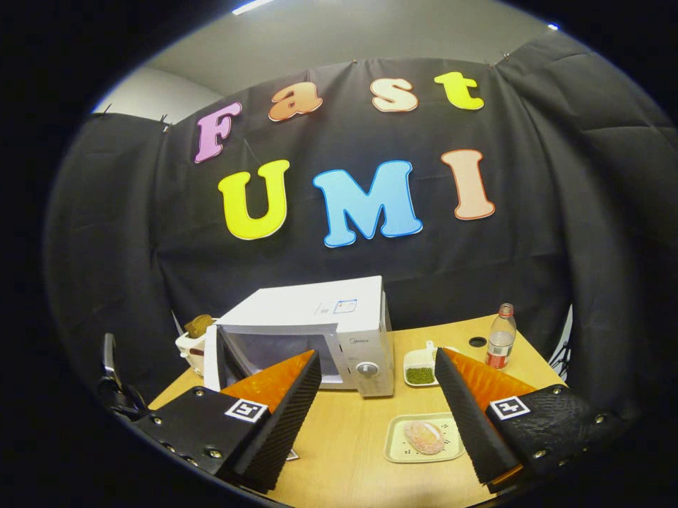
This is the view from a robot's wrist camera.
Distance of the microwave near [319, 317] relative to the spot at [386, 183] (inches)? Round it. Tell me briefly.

The spot at [386, 183] and the microwave near [319, 317] are 22 inches apart.

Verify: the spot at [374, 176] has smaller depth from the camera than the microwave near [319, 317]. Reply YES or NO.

NO

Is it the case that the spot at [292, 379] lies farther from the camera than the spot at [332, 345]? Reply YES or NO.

NO

